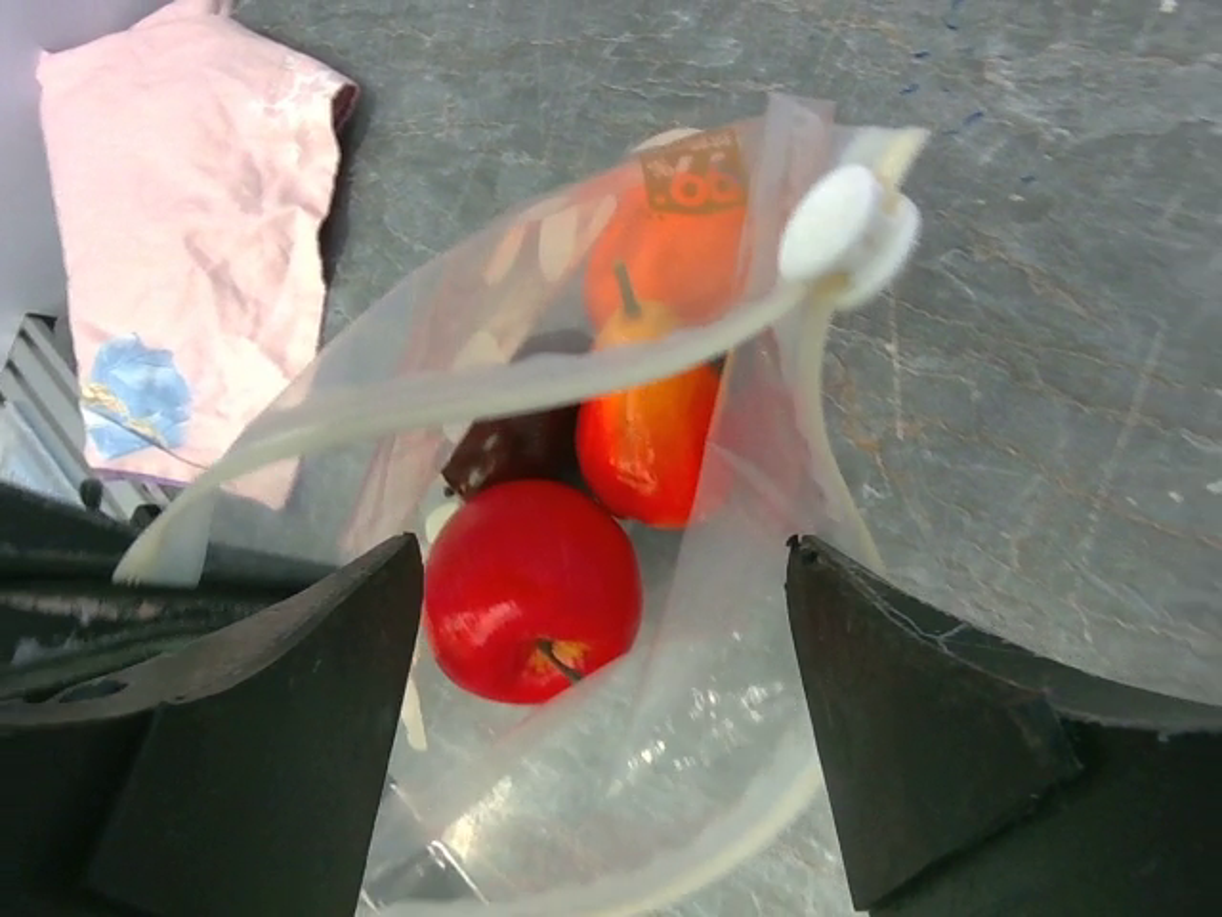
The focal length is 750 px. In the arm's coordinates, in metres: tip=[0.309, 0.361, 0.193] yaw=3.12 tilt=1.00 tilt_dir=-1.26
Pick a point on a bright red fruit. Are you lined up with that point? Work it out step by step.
Bright red fruit: pixel (531, 574)
Going straight down, the gripper lands at: (790, 514)
Gap right in the image ~ -0.056 m
Gap up in the image ~ -0.015 m
Image right, in the arm's axes = (cos(yaw), sin(yaw)) = (cos(3.12), sin(3.12)) = (-1.000, 0.022)
Image up, in the arm's axes = (-sin(yaw), cos(yaw)) = (-0.022, -1.000)
Move = gap right * image right + gap up * image up = -0.056 * (-1.000, 0.022) + (-0.015) * (-0.022, -1.000) = (0.056, 0.014) m
New position = tip + move = (0.309, 0.361) + (0.056, 0.014) = (0.365, 0.375) m
Length of the move = sqrt(0.056**2 + 0.014**2) = 0.058 m
Lined up (within 0.02 m)? 0.058 >= 0.02, so no
